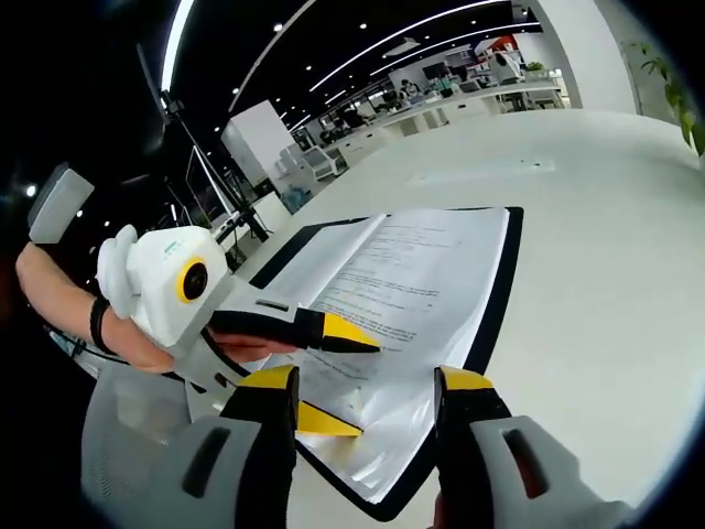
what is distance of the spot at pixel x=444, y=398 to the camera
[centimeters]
I'd estimate 8.5 cm.
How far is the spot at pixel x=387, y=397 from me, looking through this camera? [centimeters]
14.1 cm, roughly.
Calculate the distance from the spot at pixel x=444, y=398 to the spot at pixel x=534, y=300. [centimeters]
That's roughly 11.9 cm.
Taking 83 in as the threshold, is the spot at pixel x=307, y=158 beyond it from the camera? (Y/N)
Y
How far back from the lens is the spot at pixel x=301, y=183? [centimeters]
It's about 377.2 cm away.
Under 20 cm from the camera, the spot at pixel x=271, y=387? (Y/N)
Y
